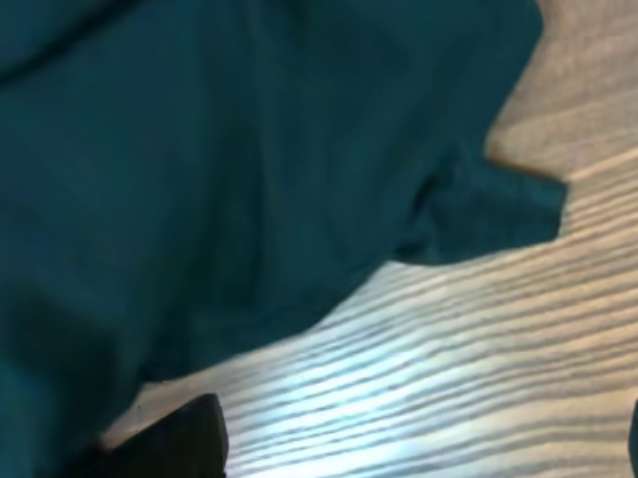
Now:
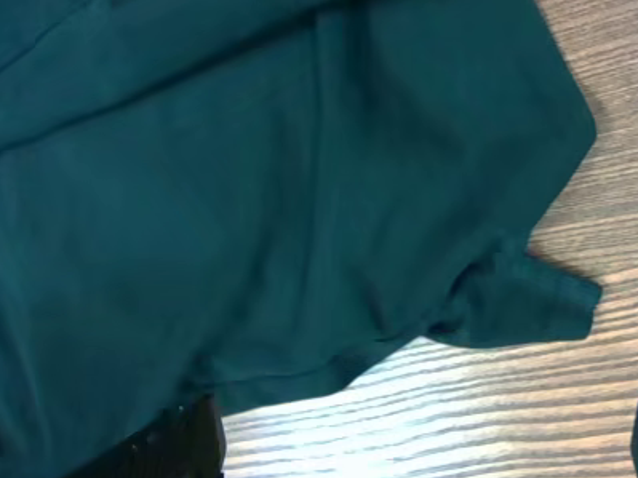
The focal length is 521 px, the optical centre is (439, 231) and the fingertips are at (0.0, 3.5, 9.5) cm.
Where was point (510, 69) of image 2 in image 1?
out of view
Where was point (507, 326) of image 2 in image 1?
[474, 239]
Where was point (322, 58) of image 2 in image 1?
out of view
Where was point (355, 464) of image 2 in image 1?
[352, 397]
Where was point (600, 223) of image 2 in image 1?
[560, 116]
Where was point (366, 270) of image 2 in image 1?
[323, 202]
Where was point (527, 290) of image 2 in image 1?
[490, 199]
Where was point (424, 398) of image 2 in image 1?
[409, 323]
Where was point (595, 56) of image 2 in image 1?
out of view
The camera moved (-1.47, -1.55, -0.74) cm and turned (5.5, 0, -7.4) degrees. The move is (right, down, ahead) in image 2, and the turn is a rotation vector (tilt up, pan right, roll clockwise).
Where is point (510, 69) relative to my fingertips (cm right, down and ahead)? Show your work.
Same point in image 1: out of view, so can't triangulate
Depth by eye: about 21.6 cm
Right of the camera = (x - centre x) * depth / focal length = (510 - 439) * 21.6 / 521 = 2.9 cm
Down from the camera = (y - centre y) * depth / focal length = (69 - 231) * 21.6 / 521 = -6.7 cm
From the fingertips = (right, down, depth) - fingertips = (2.9, -6.7, 21.6) - (0.0, 3.5, 9.5) = (2.9, -10.2, 12.1) cm
Between the fingers? no
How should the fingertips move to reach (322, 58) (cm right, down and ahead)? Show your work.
Same point in image 1: out of view, so can't triangulate
Depth by eye: about 23.4 cm
Right of the camera = (x - centre x) * depth / focal length = (322 - 439) * 23.4 / 521 = -5.3 cm
Down from the camera = (y - centre y) * depth / focal length = (58 - 231) * 23.4 / 521 = -7.8 cm
From the fingertips = (right, down, depth) - fingertips = (-5.3, -7.8, 23.4) - (0.0, 3.5, 9.5) = (-5.3, -11.3, 13.9) cm
Between the fingers? no
